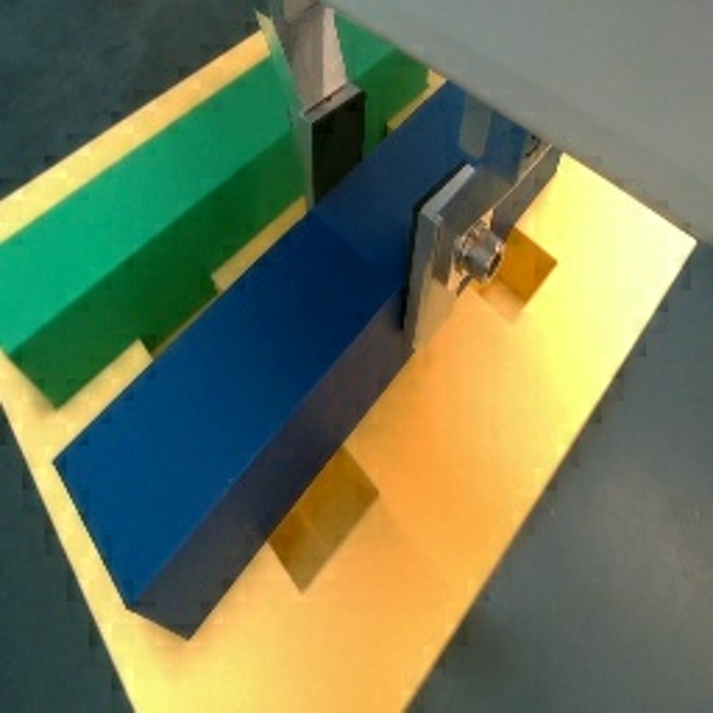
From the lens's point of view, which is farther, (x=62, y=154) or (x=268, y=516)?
(x=62, y=154)

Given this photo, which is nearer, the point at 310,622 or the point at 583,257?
the point at 310,622

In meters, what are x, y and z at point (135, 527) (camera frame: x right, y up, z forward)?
(-0.046, -0.028, 0.094)

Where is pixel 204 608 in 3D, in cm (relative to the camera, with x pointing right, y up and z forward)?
(-3.9, -5.1, 11.9)

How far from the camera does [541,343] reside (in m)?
0.158

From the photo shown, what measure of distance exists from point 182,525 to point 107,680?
0.366 feet

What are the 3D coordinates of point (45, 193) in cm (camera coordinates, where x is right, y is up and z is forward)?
(-14.1, 5.8, 20.1)

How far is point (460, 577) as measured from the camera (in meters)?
0.126

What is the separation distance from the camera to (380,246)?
13.0 centimetres

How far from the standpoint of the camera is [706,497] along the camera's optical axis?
18.7 cm

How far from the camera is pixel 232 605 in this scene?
0.414 ft

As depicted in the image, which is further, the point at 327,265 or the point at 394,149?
the point at 394,149

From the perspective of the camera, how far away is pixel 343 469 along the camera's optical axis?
159 millimetres

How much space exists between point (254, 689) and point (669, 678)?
152 millimetres

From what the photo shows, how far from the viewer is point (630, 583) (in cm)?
17.4

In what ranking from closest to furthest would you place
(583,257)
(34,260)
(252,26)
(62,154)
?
(34,260) → (583,257) → (62,154) → (252,26)

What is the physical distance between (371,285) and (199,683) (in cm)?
9.5

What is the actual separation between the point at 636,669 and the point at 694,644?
24 mm

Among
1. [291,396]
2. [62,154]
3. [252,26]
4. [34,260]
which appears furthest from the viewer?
[252,26]

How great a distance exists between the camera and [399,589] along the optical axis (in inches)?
4.96

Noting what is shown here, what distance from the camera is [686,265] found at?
9.45 inches

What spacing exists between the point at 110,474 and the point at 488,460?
108 mm

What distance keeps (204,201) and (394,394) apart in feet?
0.282
